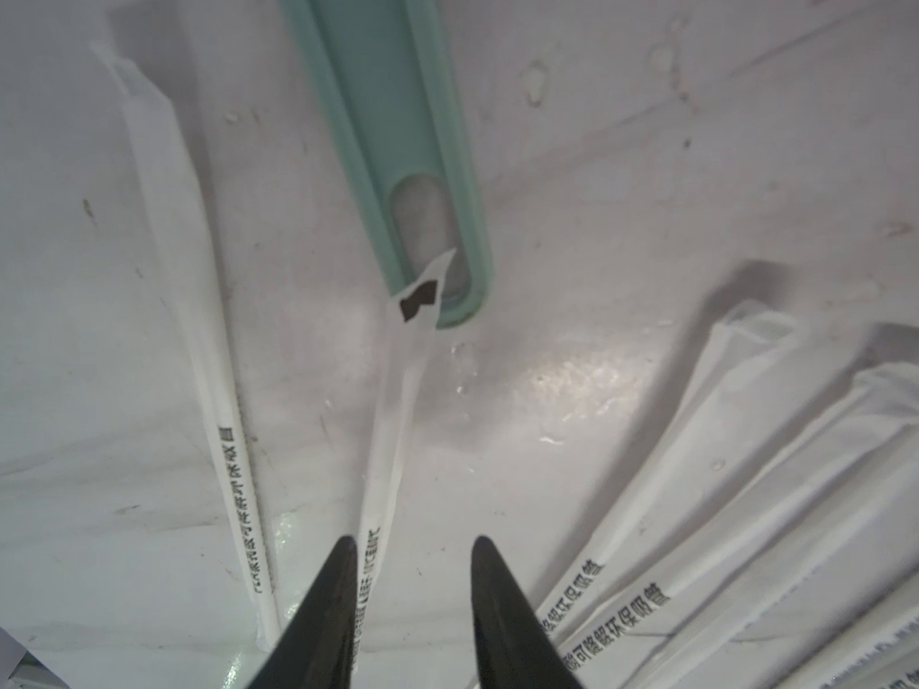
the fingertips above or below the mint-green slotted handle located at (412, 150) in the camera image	below
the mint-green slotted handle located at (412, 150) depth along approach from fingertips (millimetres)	10
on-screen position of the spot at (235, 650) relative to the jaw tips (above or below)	below
